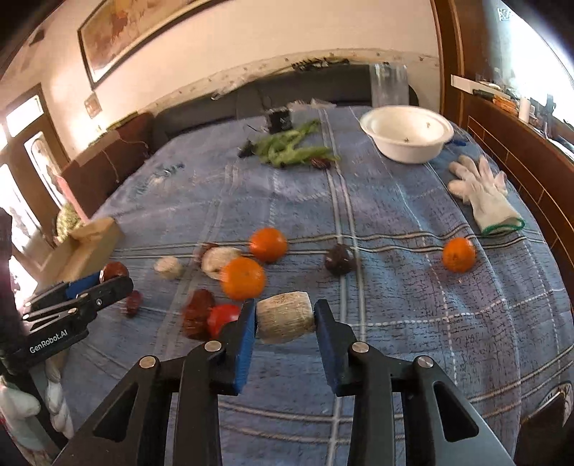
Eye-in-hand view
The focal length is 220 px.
Tell me how far into the scene the pale chunk @ x=283, y=317 sits, measured from the camera. A rough figure will do.
105 millimetres
What's the distance to the spot at x=343, y=349 from the camera position? A rough figure will do.
75 millimetres
The spot at x=309, y=128 — depth? A rough figure will do.
393 millimetres
Of the spot at x=165, y=129 and the spot at x=353, y=252, which sits deeper in the scene?
The spot at x=165, y=129
